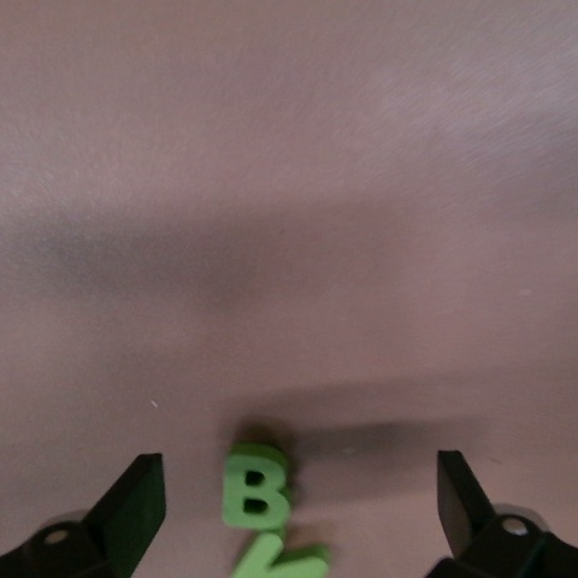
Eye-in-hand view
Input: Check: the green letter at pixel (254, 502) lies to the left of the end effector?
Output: Yes
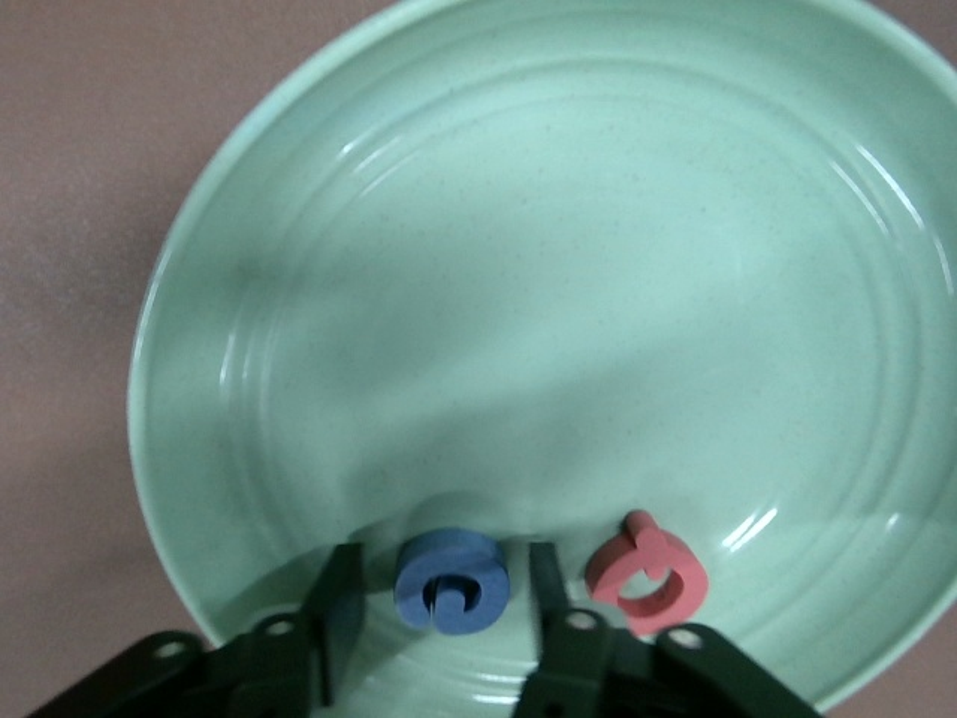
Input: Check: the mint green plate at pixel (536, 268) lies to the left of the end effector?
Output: No
